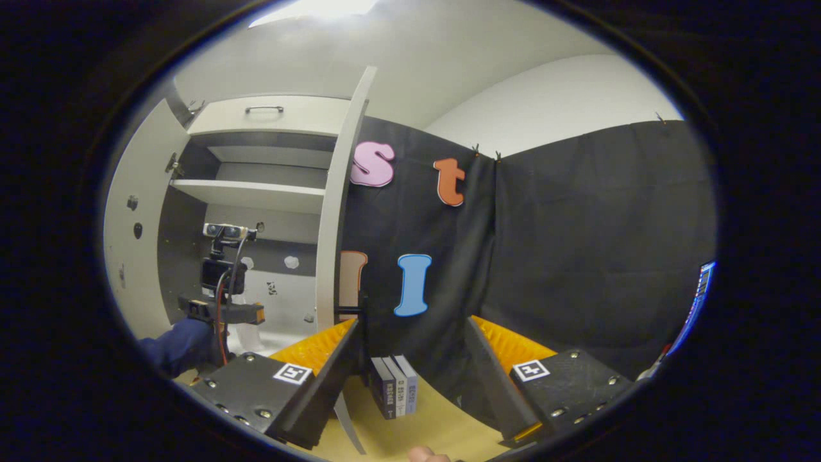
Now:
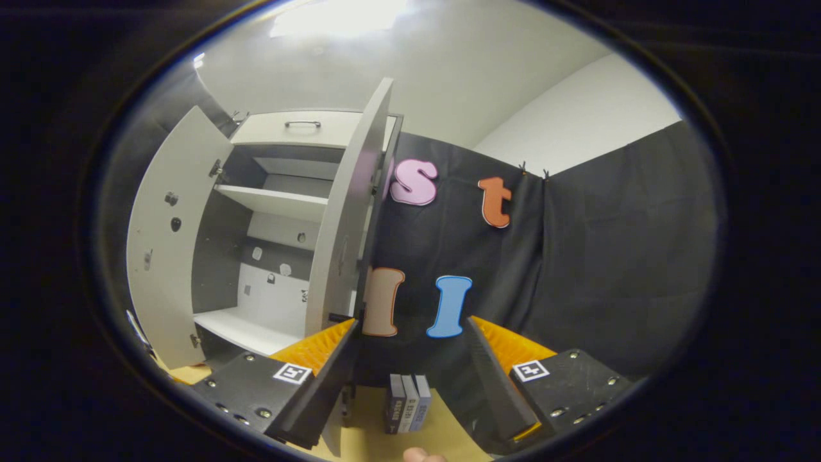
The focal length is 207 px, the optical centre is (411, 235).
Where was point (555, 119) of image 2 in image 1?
[512, 105]
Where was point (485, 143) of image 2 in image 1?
[435, 125]
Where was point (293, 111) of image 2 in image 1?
[253, 96]
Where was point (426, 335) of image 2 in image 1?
[394, 314]
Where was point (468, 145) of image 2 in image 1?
[421, 127]
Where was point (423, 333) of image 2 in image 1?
[391, 312]
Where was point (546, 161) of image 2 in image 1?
[498, 143]
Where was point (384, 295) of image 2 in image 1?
[350, 278]
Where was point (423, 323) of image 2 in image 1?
[389, 303]
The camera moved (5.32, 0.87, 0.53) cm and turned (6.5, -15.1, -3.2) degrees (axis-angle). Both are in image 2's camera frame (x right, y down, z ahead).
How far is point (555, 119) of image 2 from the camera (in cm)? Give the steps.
Same point in image 1: (512, 105)
Lens distortion: too large to triangulate
Estimated depth ≈ 86.5 cm
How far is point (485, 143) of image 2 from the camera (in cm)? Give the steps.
Same point in image 1: (435, 125)
Lens distortion: too large to triangulate
Estimated depth ≈ 179.1 cm
